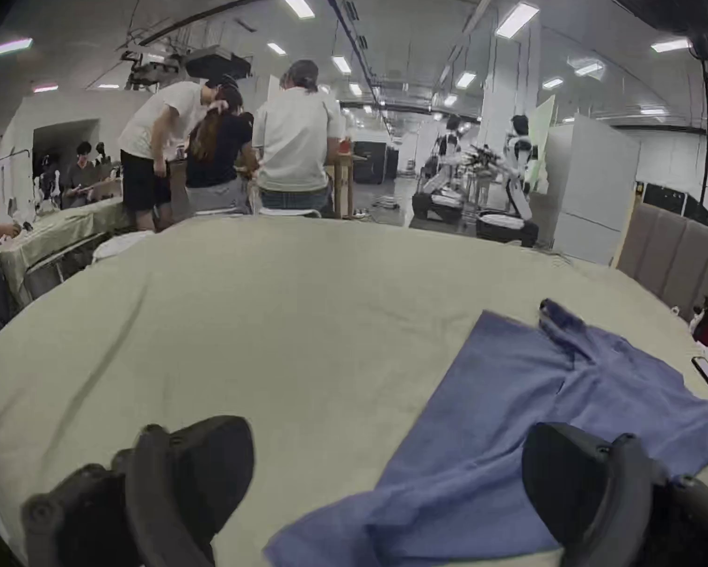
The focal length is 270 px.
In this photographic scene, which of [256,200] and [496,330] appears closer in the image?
[496,330]

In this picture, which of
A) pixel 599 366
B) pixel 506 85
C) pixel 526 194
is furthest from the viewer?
pixel 506 85

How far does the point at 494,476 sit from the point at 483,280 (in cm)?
48.1

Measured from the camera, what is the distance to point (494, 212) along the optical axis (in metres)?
2.75

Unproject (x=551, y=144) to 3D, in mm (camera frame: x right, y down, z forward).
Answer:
(2549, -1930, 2572)

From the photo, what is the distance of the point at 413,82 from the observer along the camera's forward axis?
6.07 m

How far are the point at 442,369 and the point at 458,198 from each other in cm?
385.9

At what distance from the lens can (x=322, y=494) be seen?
0.17m

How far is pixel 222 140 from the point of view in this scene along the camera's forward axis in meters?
1.19

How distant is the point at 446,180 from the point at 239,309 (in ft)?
11.98

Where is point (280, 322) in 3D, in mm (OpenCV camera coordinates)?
(-109, 56, 385)

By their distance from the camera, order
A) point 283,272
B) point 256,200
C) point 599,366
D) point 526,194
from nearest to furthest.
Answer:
point 599,366, point 283,272, point 256,200, point 526,194

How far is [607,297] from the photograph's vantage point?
0.54 m

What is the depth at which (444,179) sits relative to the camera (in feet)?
10.97

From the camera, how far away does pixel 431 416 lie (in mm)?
240

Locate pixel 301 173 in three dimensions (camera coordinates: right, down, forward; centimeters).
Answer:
(-26.6, -53.6, 122.7)

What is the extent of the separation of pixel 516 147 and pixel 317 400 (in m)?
3.01

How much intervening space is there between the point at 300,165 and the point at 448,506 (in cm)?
134.1

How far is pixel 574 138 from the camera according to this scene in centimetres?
193.8

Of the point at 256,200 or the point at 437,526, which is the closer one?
the point at 437,526

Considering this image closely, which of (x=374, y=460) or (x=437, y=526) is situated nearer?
(x=437, y=526)

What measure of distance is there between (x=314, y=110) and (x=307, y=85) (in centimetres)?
16.4

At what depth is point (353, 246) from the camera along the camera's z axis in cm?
73.3
